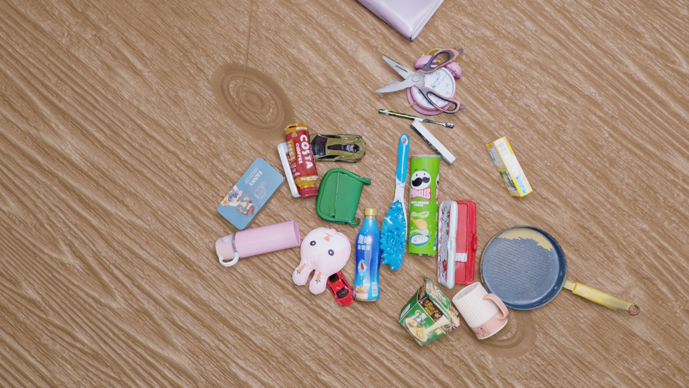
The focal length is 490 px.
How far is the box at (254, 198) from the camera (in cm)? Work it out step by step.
Edges: (273, 166), (228, 221)
Real size across the view ≈ 17.1 cm
Size in pixels = √((273 - 228)² + (221 - 166)²) = 71 px
Distance = focal length × real size / size in pixels = 490 × 17.1 / 71 = 118.0 cm
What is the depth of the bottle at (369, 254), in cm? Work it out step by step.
Edges: (369, 207), (366, 301)
Real size across the view ≈ 22.2 cm
Size in pixels = √((369 - 366)² + (301 - 207)²) = 94 px
Distance = focal length × real size / size in pixels = 490 × 22.2 / 94 = 115.7 cm
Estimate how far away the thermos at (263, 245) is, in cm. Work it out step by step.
Edges: (216, 254), (298, 230)
Real size across the view ≈ 20.5 cm
Size in pixels = √((298 - 216)² + (254 - 230)²) = 85 px
Distance = focal length × real size / size in pixels = 490 × 20.5 / 85 = 118.2 cm
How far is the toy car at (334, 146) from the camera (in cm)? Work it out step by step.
Edges: (311, 148), (365, 148)
Real size across the view ≈ 13.0 cm
Size in pixels = 365 - 311 = 54 px
Distance = focal length × real size / size in pixels = 490 × 13.0 / 54 = 118.0 cm
